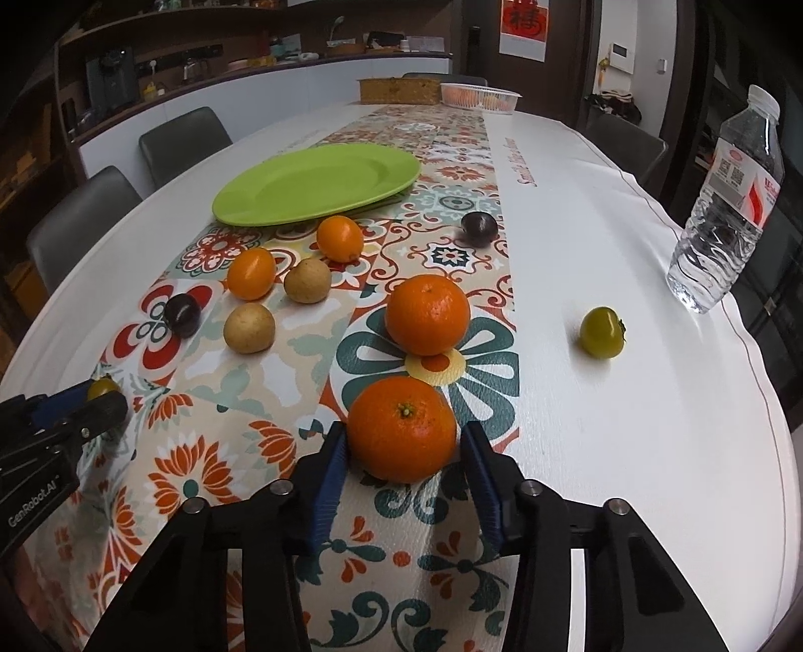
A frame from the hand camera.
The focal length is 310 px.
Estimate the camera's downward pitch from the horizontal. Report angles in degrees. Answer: 48
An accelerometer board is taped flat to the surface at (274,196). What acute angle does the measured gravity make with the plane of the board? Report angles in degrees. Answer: 89
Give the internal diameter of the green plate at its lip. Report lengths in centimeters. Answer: 20
